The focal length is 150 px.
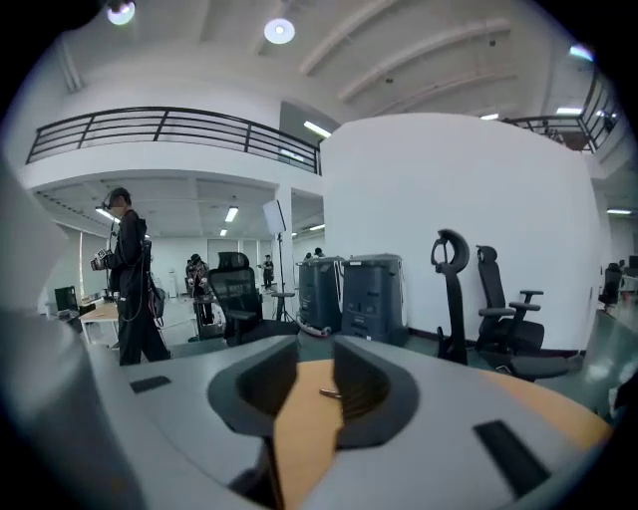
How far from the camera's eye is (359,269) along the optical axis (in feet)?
5.02

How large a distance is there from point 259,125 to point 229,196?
168.3 cm

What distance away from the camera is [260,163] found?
7.262ft

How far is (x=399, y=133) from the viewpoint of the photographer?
169.4 centimetres

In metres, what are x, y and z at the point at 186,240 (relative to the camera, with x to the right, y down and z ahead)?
(-5.096, -0.785, 4.896)

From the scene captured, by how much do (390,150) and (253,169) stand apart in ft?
7.10

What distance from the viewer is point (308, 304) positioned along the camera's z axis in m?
2.14

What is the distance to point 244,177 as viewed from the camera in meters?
2.11

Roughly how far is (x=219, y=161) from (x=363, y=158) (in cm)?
230.1

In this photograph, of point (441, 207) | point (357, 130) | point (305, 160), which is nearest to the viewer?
point (441, 207)

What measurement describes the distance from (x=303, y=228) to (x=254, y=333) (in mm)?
4964

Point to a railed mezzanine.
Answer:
(169, 129)

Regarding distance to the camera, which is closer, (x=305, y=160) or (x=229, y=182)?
(x=229, y=182)

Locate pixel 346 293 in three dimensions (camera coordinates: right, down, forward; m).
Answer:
(0.349, 0.379, 1.684)

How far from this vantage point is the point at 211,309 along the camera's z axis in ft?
8.11

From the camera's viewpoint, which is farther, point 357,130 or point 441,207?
point 357,130

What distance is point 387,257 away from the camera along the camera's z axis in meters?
1.49

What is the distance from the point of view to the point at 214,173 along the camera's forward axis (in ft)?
6.00
